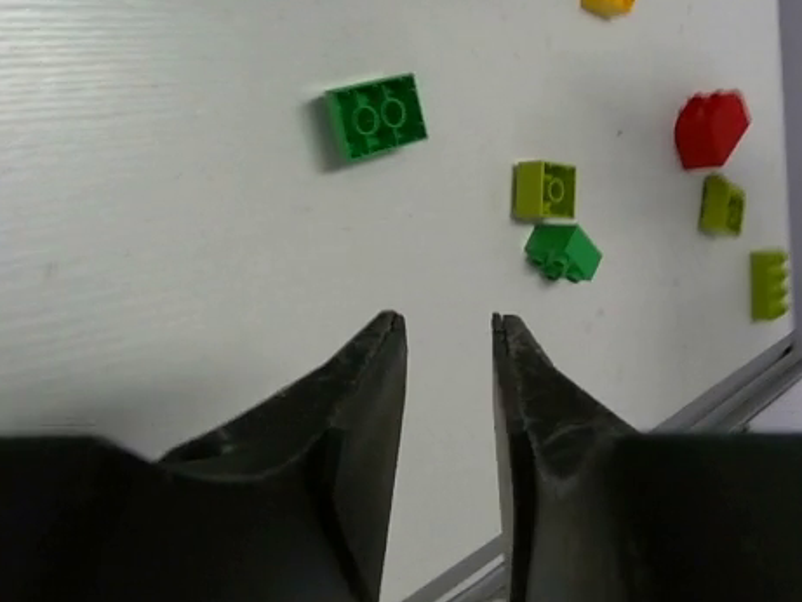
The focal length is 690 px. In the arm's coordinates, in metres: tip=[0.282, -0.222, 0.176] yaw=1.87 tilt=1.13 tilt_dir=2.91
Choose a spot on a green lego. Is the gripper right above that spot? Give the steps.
Green lego: pixel (374, 115)
Spot straight below the gripper: (150, 299)
Offset right in the image ≈ 0.086 m
Offset up in the image ≈ 0.080 m
Image right, in the arm's axes = (cos(yaw), sin(yaw)) = (cos(1.87), sin(1.87)) = (-0.295, 0.956)
Image up, in the arm's axes = (-sin(yaw), cos(yaw)) = (-0.956, -0.295)
Move = offset right · image right + offset up · image up = 0.086 · (-0.295, 0.956) + 0.080 · (-0.956, -0.295) = (-0.102, 0.059) m
New position = tip + move = (0.282, -0.222) + (-0.102, 0.059) = (0.180, -0.163) m
Length of the move = √((-0.102)² + 0.059²) = 0.118 m
Lined up (within 0.02 m)? 0.118 ≥ 0.02, so no
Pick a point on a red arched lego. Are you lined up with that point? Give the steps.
Red arched lego: pixel (712, 124)
Spot straight below the gripper: (150, 299)
Offset right in the image ≈ 0.385 m
Offset up in the image ≈ 0.117 m
Image right, in the arm's axes = (cos(yaw), sin(yaw)) = (cos(1.87), sin(1.87)) = (-0.295, 0.956)
Image up, in the arm's axes = (-sin(yaw), cos(yaw)) = (-0.956, -0.295)
Move = offset right · image right + offset up · image up = 0.385 · (-0.295, 0.956) + 0.117 · (-0.956, -0.295) = (-0.225, 0.334) m
New position = tip + move = (0.282, -0.222) + (-0.225, 0.334) = (0.057, 0.112) m
Length of the move = √((-0.225)² + 0.334²) = 0.403 m
Lined up (within 0.02 m)? 0.403 ≥ 0.02, so no
